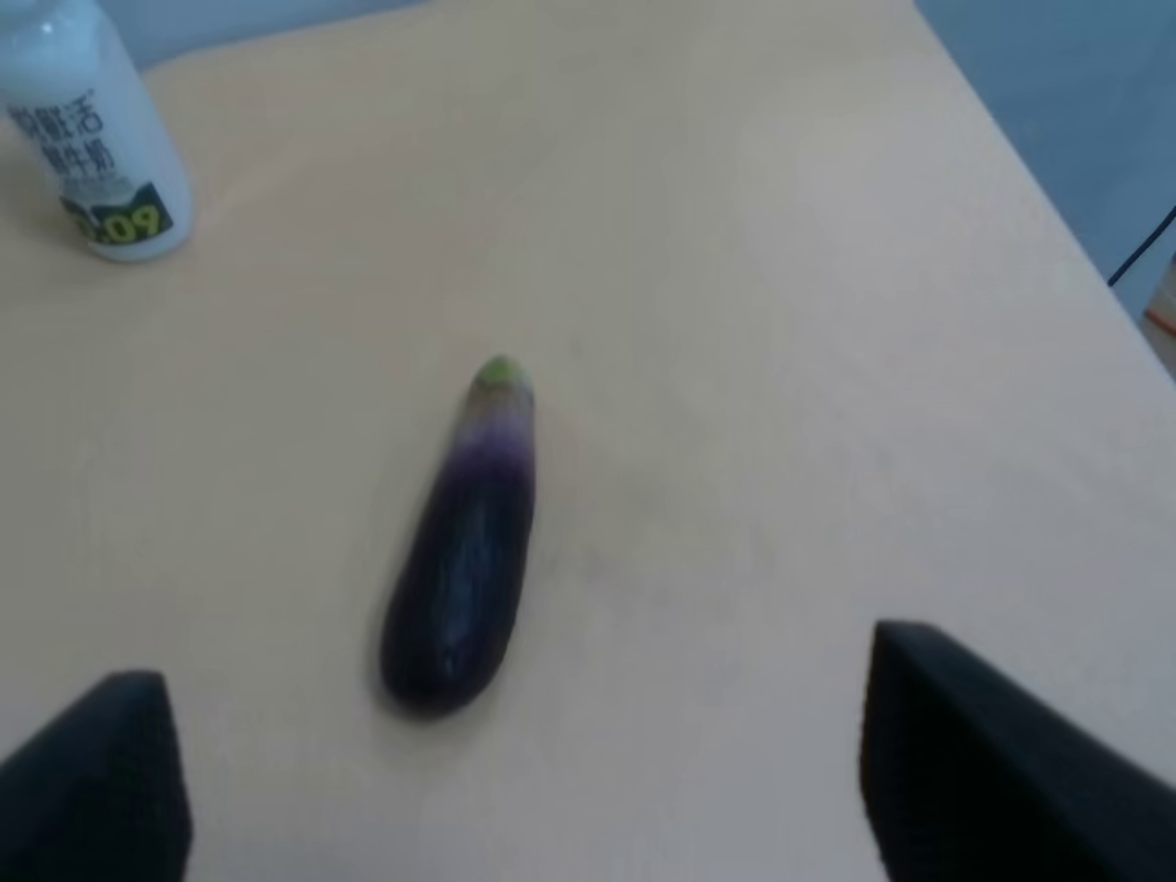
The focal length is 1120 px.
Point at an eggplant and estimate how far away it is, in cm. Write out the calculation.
Pixel: (460, 587)
Edge pixels: (419, 522), (526, 556)
Apparent size = √((526 - 419)² + (556 - 522)²) = 112 px
True size ≈ 4.2 cm
Depth = focal length · true size / apparent size = 1120 · 4.2 / 112 = 42.0 cm
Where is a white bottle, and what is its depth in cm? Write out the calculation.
Pixel: (76, 96)
Edge pixels: (36, 149), (148, 94)
Apparent size = √((148 - 36)² + (149 - 94)²) = 125 px
True size ≈ 5.2 cm
Depth = focal length · true size / apparent size = 1120 · 5.2 / 125 = 46.6 cm
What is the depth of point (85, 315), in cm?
51.9
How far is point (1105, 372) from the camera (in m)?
0.467
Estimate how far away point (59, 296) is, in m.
0.526
